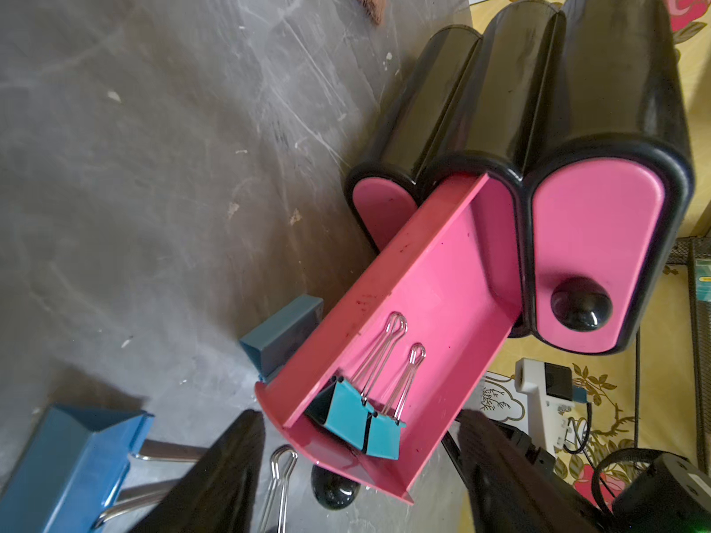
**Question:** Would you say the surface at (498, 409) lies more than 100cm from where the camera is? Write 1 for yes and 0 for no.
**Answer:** 0

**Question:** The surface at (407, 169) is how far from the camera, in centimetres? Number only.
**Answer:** 18.7

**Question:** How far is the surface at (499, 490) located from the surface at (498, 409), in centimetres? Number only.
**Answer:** 78.1

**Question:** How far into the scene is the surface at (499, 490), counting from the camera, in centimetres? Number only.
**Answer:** 6.6

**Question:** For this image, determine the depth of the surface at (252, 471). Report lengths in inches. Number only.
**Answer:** 3.8

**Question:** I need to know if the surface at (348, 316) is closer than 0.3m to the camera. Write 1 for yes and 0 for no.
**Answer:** 1

